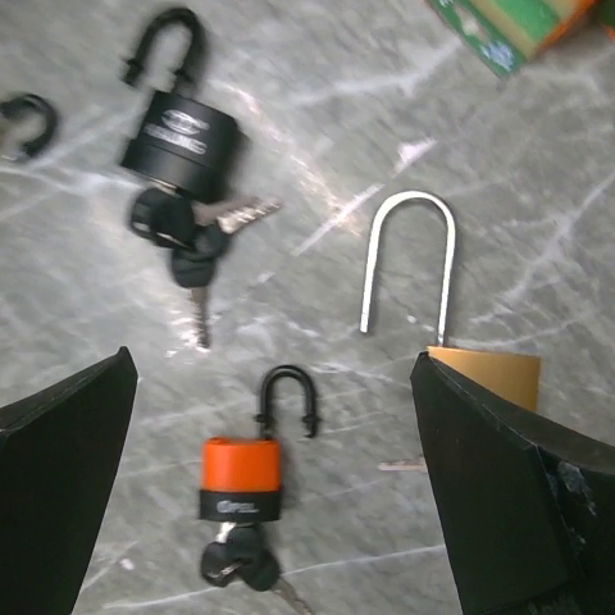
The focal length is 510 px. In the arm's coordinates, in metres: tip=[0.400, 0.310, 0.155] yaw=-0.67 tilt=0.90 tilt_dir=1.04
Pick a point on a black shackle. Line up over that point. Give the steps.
Black shackle: pixel (281, 372)
Where the gripper would land: (323, 341)
Offset right in the picture: about -0.023 m
Offset up in the picture: about -0.017 m
Picture right, in the arm's axes = (cos(yaw), sin(yaw)) = (cos(-0.67), sin(-0.67)) = (0.784, -0.621)
Picture up, in the arm's axes = (-sin(yaw), cos(yaw)) = (0.621, 0.784)
Move = offset right * picture right + offset up * picture up = -0.023 * (0.784, -0.621) + (-0.017) * (0.621, 0.784) = (-0.029, 0.001) m
Target = tip + move = (0.400, 0.310) + (-0.029, 0.001) = (0.371, 0.311) m
Distance to move = sqrt((-0.029)^2 + 0.001^2) = 0.029 m
Lined up before moving (within 0.02 m)? 0.029 >= 0.02, so no
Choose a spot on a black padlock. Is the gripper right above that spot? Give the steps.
Black padlock: pixel (186, 144)
Where the gripper would land: (323, 341)
Offset right in the picture: about -0.070 m
Offset up in the picture: about 0.106 m
Picture right, in the arm's axes = (cos(yaw), sin(yaw)) = (cos(-0.67), sin(-0.67)) = (0.784, -0.621)
Picture up, in the arm's axes = (-sin(yaw), cos(yaw)) = (0.621, 0.784)
Move = offset right * picture right + offset up * picture up = -0.070 * (0.784, -0.621) + 0.106 * (0.621, 0.784) = (0.011, 0.127) m
Target = tip + move = (0.400, 0.310) + (0.011, 0.127) = (0.411, 0.437) m
Distance to move = sqrt(0.011^2 + 0.127^2) = 0.127 m
Lined up (within 0.02 m)? 0.127 >= 0.02, so no
